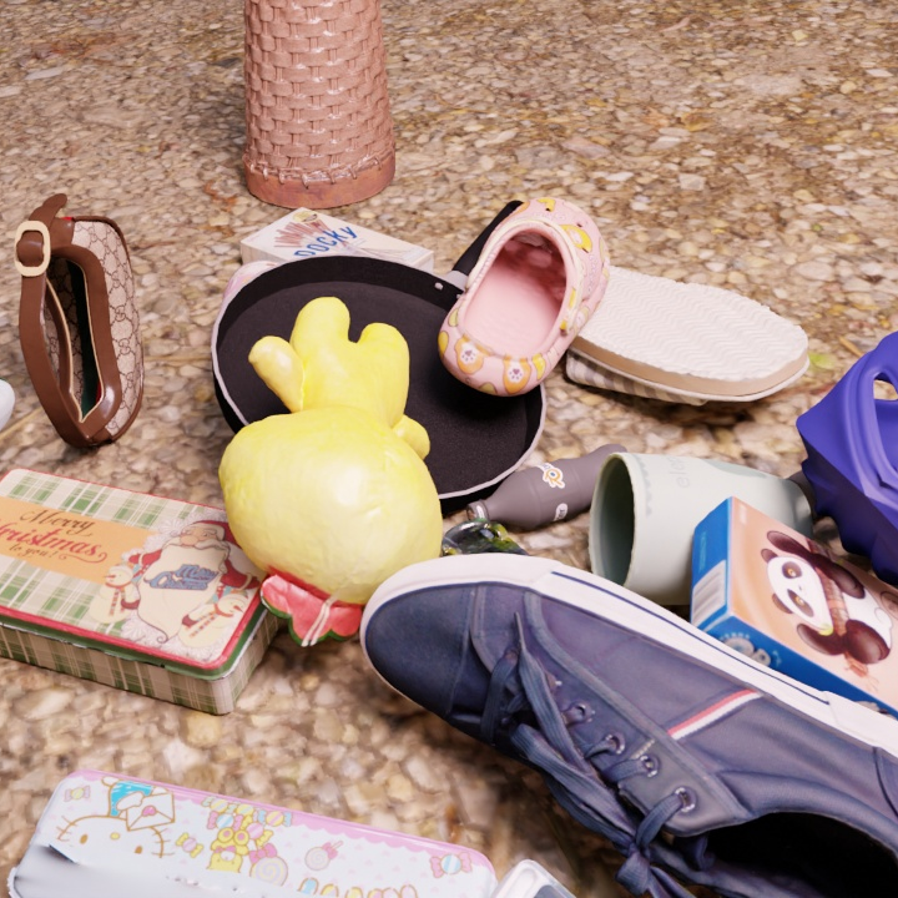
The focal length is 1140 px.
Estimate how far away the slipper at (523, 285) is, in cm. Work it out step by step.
Edge pixels: (583, 210), (465, 383)
Physical size across the view: about 14.3 cm
Apparent size = sqrt((583 - 465)^2 + (383 - 210)^2) = 209 px
Distance from the camera = focal length * physical size / apparent size = 1140 * 14.3 / 209 = 78.0 cm
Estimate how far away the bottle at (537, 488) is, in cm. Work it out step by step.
Edge pixels: (471, 517), (623, 447)
Physical size across the view: about 10.3 cm
Apparent size = sqrt((623 - 471)^2 + (517 - 447)^2) = 167 px
Distance from the camera = focal length * physical size / apparent size = 1140 * 10.3 / 167 = 70.3 cm
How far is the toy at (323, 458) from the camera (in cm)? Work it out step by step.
Edge pixels: (277, 335), (345, 636)
Physical size across the view: about 17.1 cm
Apparent size = sqrt((345 - 277)^2 + (636 - 335)^2) = 309 px
Distance from the camera = focal length * physical size / apparent size = 1140 * 17.1 / 309 = 63.1 cm
